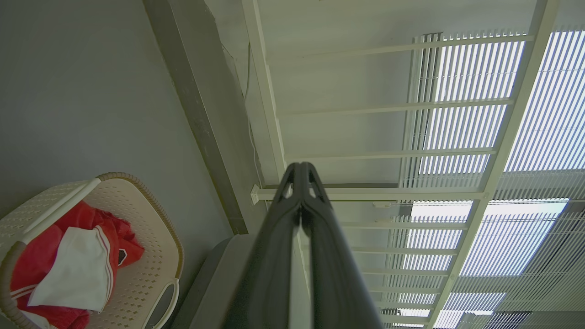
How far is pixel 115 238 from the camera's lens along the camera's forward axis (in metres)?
0.413

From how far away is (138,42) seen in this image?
0.542 metres

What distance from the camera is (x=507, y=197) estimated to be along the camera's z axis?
3.358 ft

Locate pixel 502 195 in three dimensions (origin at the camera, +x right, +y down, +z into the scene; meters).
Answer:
(1.000, 0.187, 1.020)

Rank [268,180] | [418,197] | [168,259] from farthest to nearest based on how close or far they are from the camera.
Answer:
[268,180] > [418,197] > [168,259]

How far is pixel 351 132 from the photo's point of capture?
1.018 meters

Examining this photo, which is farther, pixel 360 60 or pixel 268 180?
pixel 268 180

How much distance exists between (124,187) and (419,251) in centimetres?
123.5

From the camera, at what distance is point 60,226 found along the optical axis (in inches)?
12.93

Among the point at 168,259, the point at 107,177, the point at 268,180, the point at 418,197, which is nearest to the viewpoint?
the point at 107,177

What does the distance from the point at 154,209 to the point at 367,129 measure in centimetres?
86.1

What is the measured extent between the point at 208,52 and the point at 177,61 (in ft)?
0.450

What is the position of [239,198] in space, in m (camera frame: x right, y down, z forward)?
(-0.214, 0.174, 0.918)

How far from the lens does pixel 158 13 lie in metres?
0.564

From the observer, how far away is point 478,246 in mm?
1165

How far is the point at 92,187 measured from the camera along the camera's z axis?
0.951 ft

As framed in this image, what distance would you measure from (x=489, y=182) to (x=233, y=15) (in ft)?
3.651

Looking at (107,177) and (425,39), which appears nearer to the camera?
(107,177)

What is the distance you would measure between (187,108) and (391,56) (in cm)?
76.4

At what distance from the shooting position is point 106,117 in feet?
1.506

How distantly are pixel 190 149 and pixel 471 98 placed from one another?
100.5cm

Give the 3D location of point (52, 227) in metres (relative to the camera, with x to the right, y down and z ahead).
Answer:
(-0.362, 0.108, 0.318)
